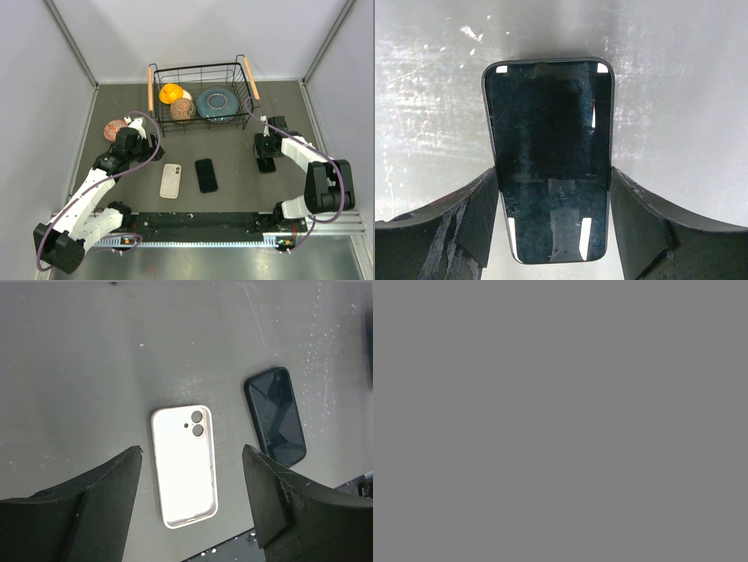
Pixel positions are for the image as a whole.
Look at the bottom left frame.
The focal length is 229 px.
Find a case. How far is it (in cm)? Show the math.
Location: (183, 463)
Endpoints: (180, 406), (189, 524)
Size in the image = √((189 - 180)² + (524 - 406)²) = 118 px
Real size ≈ 15.7 cm
Depth = focal length × real size / size in the image = 229 × 15.7 / 118 = 30.5 cm
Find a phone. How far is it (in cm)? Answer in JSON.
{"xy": [275, 416], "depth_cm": 32.8}
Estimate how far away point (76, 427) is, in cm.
24.3
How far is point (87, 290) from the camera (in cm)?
23.3
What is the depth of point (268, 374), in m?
0.316
